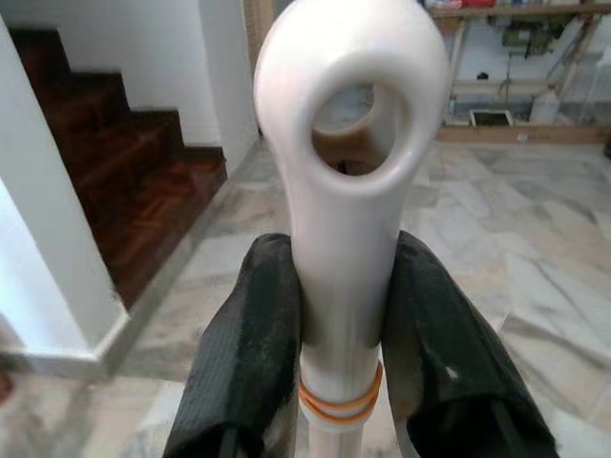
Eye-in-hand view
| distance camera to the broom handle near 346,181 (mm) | 62 |
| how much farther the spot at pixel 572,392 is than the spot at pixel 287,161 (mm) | 864 |
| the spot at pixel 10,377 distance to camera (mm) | 1005 |
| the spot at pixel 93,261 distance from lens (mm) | 936 |
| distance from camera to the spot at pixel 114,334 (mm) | 1005 |
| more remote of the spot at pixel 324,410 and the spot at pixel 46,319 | spot at pixel 46,319 |
